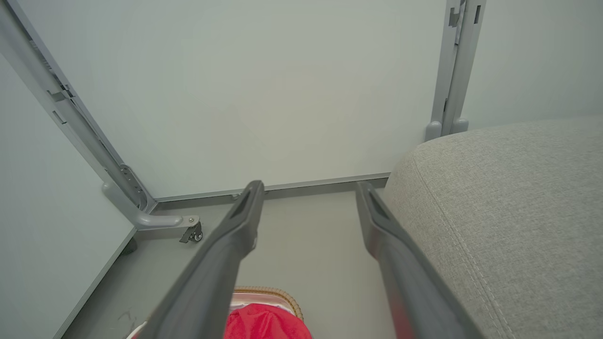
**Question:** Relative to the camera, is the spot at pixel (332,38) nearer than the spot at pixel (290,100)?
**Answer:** yep

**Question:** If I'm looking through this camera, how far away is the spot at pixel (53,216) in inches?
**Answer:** approx. 19.9 in

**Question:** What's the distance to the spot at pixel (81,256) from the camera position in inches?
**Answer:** approx. 21.8 in

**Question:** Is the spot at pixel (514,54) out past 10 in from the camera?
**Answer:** yep

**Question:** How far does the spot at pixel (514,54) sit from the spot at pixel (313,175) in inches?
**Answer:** approx. 23.1 in

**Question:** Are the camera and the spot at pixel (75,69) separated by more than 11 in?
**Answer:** yep

